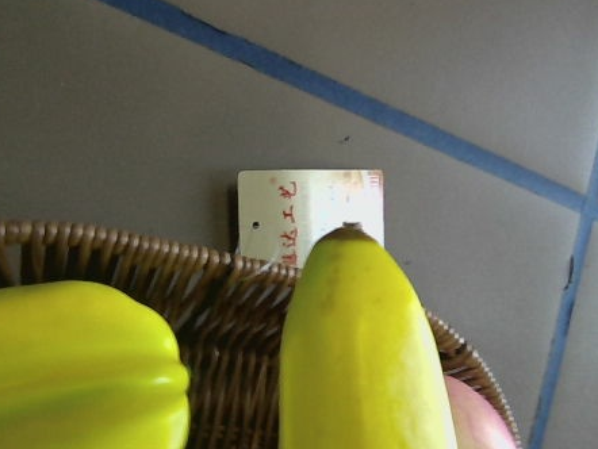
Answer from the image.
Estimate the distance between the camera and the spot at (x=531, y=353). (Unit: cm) 32.5
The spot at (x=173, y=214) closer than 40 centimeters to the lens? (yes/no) yes
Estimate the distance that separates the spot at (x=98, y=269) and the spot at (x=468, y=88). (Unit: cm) 19.7
